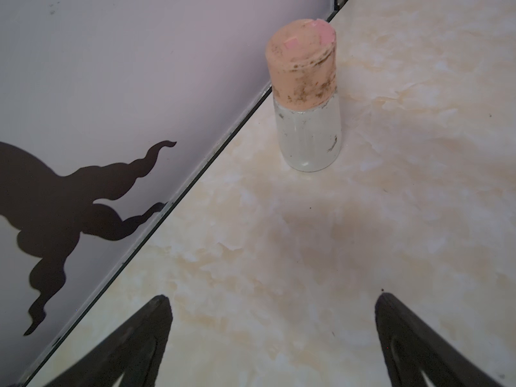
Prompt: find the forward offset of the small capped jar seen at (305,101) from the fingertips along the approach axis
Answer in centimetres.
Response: Roughly 10.7cm ahead of the tips.

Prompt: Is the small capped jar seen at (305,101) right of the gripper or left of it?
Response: For the small capped jar seen at (305,101), it's right.

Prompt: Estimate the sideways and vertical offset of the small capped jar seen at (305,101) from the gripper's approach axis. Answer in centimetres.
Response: The sideways and vertical offset from the gripper's axis to the small capped jar seen at (305,101) is 2.7cm right and 6.8cm up.

